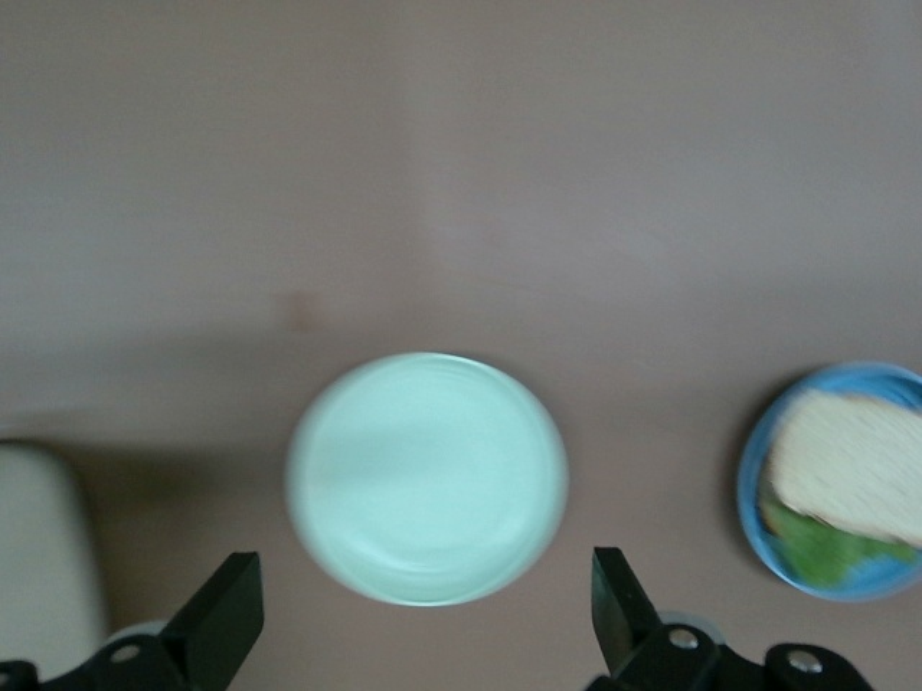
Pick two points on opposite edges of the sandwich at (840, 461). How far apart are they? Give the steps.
Real size ≈ 14.9 cm
Opposite edges: (840, 395), (840, 583)
Size in the image = 583 − 395 = 188 px
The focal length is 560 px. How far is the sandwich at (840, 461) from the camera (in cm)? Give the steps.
Distance from the camera = focal length × real size / size in the image = 560 × 14.9 / 188 = 44.4 cm
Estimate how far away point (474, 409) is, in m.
0.43
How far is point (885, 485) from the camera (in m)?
0.46
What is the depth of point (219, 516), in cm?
43.2
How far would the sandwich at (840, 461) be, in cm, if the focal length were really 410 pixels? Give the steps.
Distance from the camera = focal length × real size / size in the image = 410 × 14.9 / 188 = 32.5 cm
